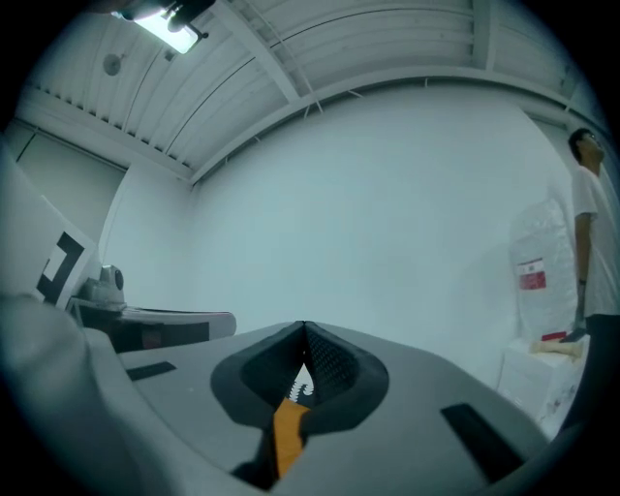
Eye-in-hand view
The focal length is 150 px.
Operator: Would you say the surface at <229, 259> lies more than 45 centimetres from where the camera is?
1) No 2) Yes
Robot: 2
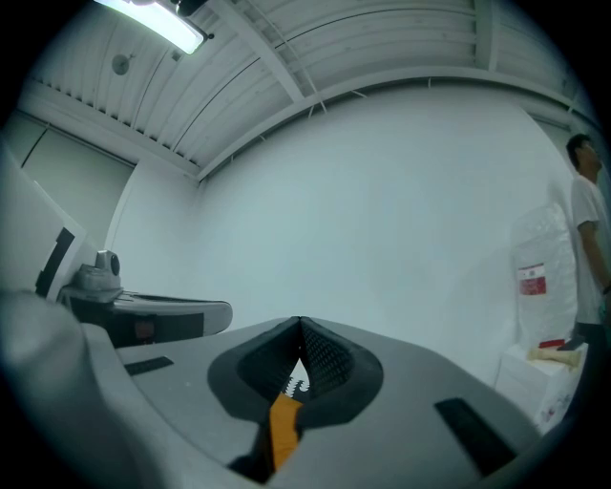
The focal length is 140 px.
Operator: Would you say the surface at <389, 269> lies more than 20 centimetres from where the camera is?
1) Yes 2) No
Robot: 1
